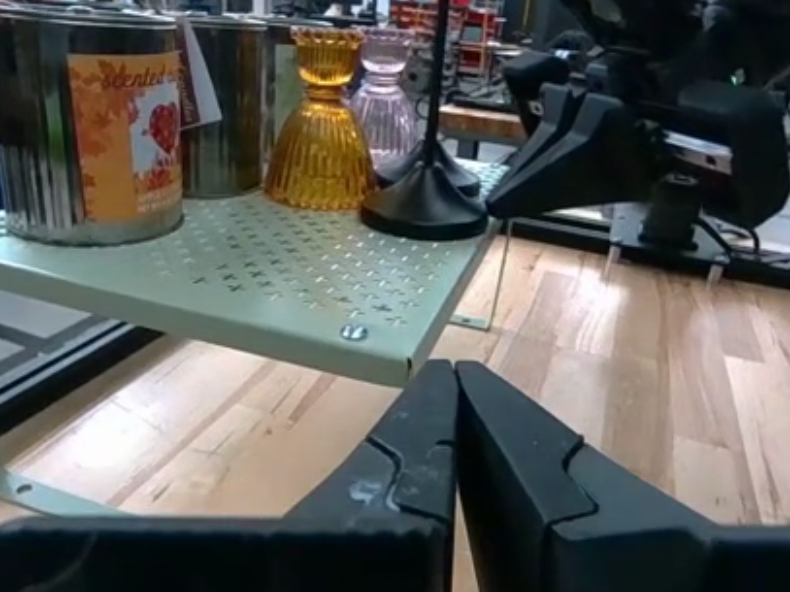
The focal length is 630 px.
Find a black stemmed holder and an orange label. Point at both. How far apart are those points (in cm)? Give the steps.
Black stemmed holder: at (424, 210), depth ≈ 30.7 cm
Orange label: at (123, 84), depth ≈ 24.7 cm
Difference in the image plane ≈ 12.8 cm
Depth difference = 30.7 − 24.7 = 6.0 cm
Total distance = √(difference in the image plane² + depth difference²) = √(12.8² + 6.0²) = 14.1 cm
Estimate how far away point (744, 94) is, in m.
0.259
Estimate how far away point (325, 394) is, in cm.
41.0
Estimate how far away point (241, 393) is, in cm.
40.4
